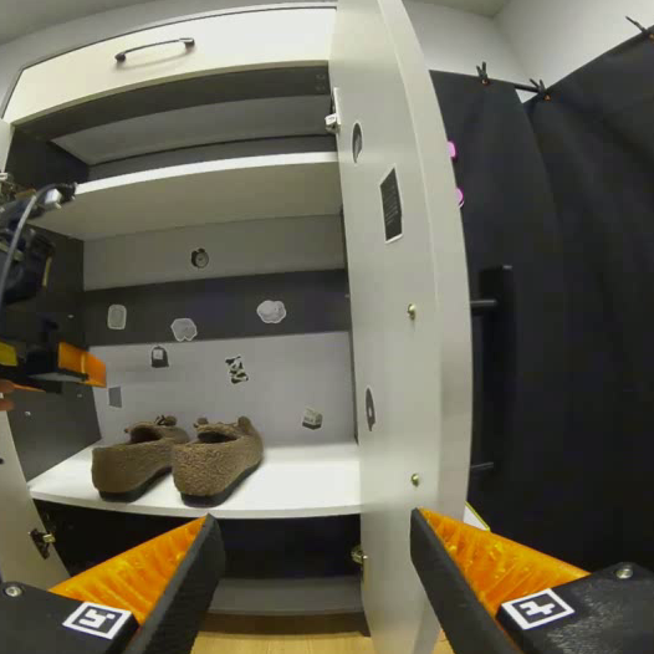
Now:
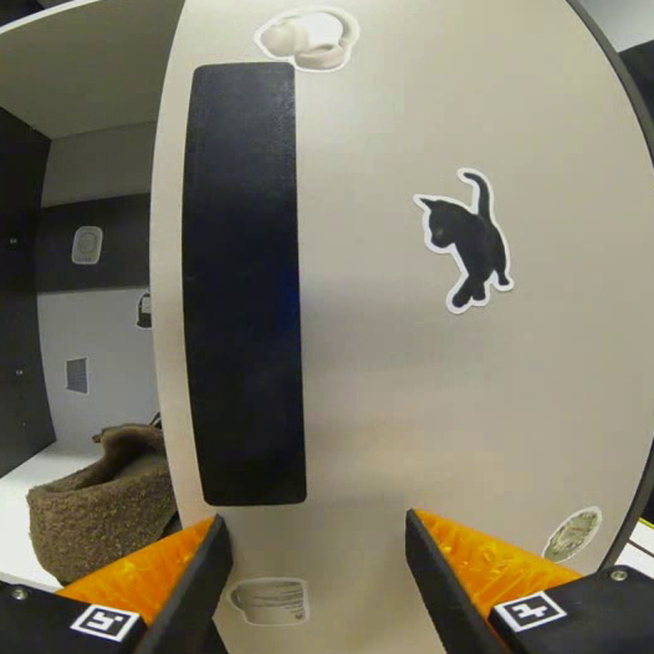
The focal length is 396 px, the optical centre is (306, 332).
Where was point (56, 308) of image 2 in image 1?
[99, 356]
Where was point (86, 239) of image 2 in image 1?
[116, 313]
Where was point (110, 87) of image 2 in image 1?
[116, 210]
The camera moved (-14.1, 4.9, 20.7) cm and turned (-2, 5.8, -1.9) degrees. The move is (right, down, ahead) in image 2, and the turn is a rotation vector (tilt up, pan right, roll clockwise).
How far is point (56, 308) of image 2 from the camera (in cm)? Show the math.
Same point in image 1: (99, 356)
Lens distortion: too large to triangulate
Depth by eye ~ 46.2 cm
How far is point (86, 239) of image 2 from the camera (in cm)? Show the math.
Same point in image 1: (116, 313)
Lens distortion: too large to triangulate
Depth by eye ~ 46.0 cm
